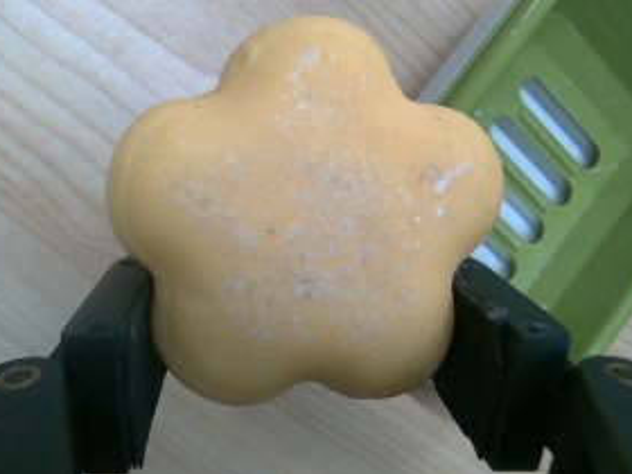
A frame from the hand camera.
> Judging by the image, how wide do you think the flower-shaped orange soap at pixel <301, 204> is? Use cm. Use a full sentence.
The width of the flower-shaped orange soap at pixel <301, 204> is 6.0cm.
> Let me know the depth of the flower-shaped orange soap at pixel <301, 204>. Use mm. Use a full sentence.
The flower-shaped orange soap at pixel <301, 204> appears at a camera distance of 70mm.
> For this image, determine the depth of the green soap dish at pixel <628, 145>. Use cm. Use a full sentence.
The estimated depth of the green soap dish at pixel <628, 145> from the camera is 18.0cm.
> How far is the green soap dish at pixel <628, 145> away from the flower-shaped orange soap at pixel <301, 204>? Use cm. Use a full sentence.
From the green soap dish at pixel <628, 145> to the flower-shaped orange soap at pixel <301, 204> it is 17.4cm.
